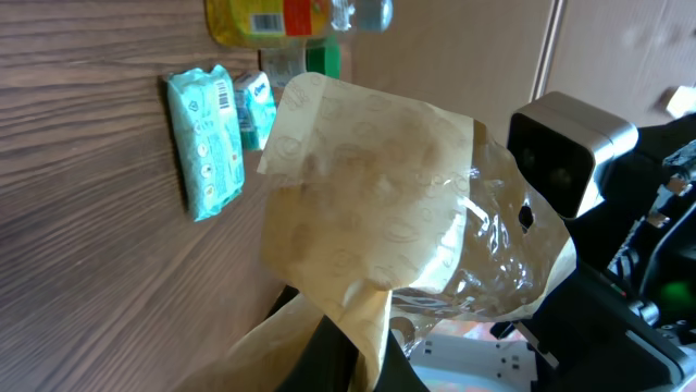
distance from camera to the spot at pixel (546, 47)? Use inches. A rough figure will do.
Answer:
About 30 inches
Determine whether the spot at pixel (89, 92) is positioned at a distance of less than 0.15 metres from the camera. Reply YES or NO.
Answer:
NO
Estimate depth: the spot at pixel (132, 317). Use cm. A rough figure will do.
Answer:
About 27 centimetres
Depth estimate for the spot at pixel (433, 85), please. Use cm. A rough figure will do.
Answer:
About 82 centimetres
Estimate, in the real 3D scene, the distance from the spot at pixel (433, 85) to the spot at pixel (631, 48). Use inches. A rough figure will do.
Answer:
About 16 inches
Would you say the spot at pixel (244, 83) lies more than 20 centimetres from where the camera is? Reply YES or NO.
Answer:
YES
